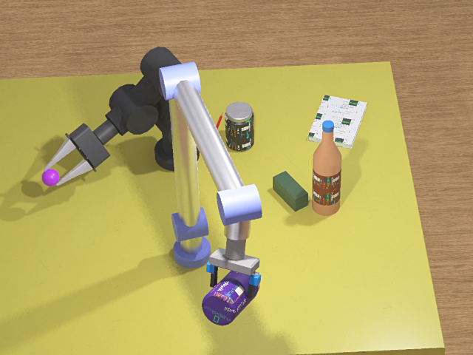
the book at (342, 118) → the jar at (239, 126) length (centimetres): 33
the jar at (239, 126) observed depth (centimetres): 358
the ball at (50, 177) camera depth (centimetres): 340
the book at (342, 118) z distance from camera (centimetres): 372
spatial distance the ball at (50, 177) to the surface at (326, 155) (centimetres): 73
